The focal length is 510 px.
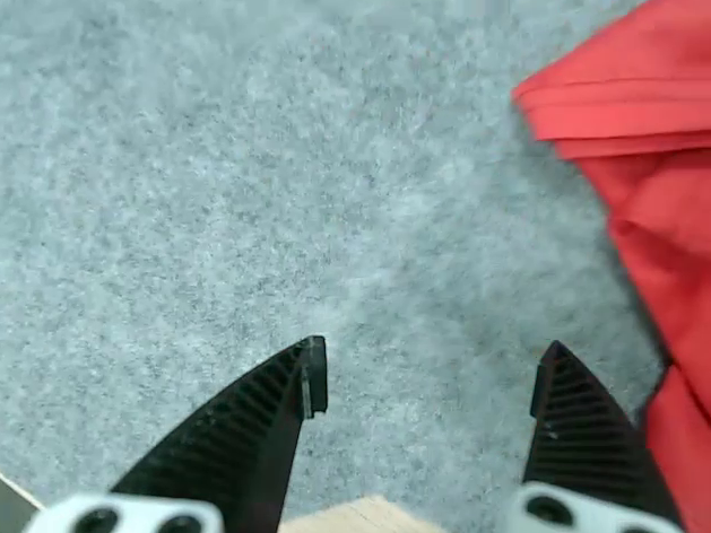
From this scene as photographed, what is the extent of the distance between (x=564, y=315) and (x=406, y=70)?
0.103m

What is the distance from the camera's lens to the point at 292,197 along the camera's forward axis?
18.7cm

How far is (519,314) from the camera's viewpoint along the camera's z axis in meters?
0.186

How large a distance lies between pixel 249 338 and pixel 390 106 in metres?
0.099

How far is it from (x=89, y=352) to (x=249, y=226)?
0.080 meters

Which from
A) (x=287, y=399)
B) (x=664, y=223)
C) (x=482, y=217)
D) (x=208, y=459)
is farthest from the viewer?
(x=482, y=217)

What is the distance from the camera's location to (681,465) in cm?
17.4

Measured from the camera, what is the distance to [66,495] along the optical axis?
0.202 metres

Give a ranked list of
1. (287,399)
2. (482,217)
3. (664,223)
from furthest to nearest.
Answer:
(482,217) → (664,223) → (287,399)

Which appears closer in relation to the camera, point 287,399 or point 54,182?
point 287,399

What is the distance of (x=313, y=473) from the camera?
196 mm

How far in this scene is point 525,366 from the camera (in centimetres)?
18.8

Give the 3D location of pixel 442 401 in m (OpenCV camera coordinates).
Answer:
(0.032, 0.050, 0.191)

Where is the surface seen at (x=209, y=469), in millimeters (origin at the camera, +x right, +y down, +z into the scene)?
(-24, 34, 86)

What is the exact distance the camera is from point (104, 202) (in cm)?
19.1

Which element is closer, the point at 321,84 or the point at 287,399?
the point at 287,399

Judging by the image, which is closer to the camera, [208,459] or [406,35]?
[208,459]

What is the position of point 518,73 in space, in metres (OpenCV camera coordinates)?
(0.056, -0.066, 0.179)

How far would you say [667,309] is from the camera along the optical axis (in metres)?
0.173

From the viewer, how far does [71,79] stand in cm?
18.8

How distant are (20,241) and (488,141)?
0.178 m

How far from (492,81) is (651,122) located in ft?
0.169

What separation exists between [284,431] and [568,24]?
0.529 ft
